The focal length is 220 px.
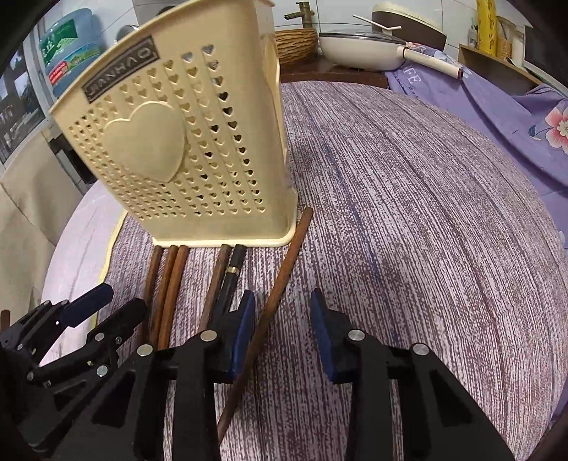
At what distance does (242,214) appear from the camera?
0.13 m

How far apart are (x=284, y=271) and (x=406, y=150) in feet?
0.65

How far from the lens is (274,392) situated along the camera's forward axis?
0.10 meters

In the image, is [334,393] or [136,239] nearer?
[334,393]

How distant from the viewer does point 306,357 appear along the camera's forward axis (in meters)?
0.11

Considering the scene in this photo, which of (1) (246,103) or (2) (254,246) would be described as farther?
(2) (254,246)

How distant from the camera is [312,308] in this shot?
11.1 cm

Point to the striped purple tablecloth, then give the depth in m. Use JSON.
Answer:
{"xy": [408, 213], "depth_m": 0.157}

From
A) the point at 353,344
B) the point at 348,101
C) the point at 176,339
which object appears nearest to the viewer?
the point at 353,344

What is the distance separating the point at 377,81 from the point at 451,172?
0.46 meters

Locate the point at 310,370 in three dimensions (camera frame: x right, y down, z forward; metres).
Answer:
(0.015, 0.073, 0.106)

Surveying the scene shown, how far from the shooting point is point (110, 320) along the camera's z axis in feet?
0.31

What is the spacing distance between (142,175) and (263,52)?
94 millimetres

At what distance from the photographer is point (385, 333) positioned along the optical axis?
11.0cm

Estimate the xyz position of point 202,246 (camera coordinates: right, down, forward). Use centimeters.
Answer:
(-6.4, 0.6, 16.5)

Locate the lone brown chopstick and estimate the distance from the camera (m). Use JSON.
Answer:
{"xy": [284, 277], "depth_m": 0.139}

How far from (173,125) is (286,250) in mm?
109

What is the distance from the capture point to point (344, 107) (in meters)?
0.28

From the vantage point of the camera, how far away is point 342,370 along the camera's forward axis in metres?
0.07
